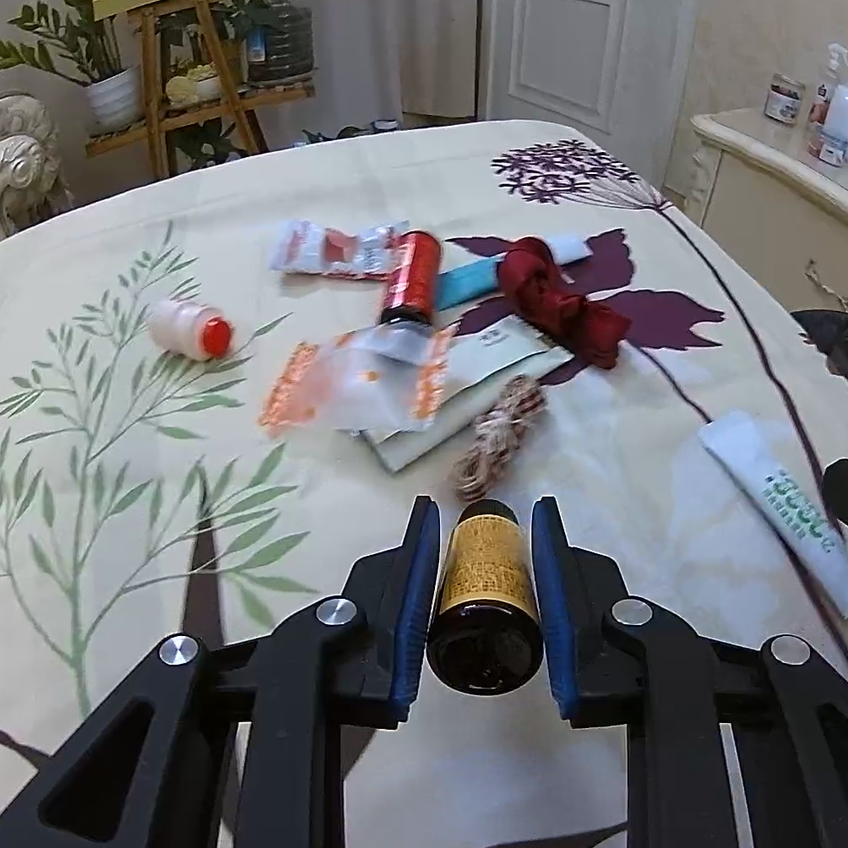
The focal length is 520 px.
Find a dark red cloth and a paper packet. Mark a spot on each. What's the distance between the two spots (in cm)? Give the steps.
Dark red cloth: at (558, 301), depth ≈ 21.8 cm
Paper packet: at (486, 382), depth ≈ 19.9 cm
Difference in the image plane ≈ 4.6 cm
Depth difference = 21.8 - 19.9 = 1.9 cm
Straight-line distance = √(difference in the image plane² + depth difference²) = √(4.6² + 1.9²) = 5.0 cm
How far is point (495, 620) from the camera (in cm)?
8.8
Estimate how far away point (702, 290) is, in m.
0.26
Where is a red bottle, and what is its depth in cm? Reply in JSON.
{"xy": [415, 280], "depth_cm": 22.0}
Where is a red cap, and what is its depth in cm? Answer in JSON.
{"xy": [217, 334], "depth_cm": 20.8}
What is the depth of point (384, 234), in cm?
25.2
